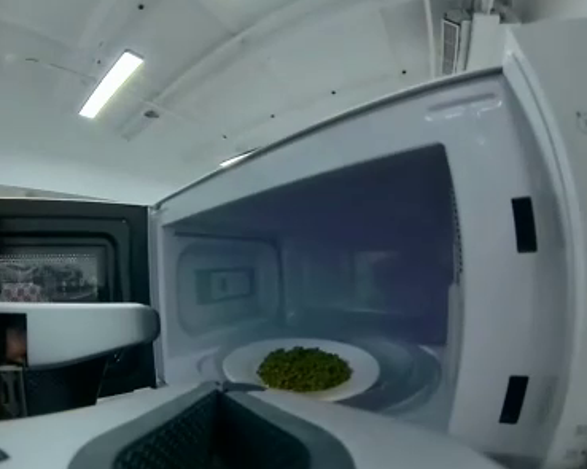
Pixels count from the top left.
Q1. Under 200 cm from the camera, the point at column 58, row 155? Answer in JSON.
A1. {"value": false}

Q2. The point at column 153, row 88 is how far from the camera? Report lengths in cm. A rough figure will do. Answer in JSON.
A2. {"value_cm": 280}

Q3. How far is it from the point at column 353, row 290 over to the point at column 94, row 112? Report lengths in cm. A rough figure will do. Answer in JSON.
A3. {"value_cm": 338}

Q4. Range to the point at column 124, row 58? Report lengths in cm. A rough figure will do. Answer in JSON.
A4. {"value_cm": 164}

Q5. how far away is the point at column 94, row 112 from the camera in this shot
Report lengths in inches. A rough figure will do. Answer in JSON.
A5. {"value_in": 83}

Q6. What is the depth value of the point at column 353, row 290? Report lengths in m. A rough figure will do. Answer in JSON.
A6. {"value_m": 0.41}

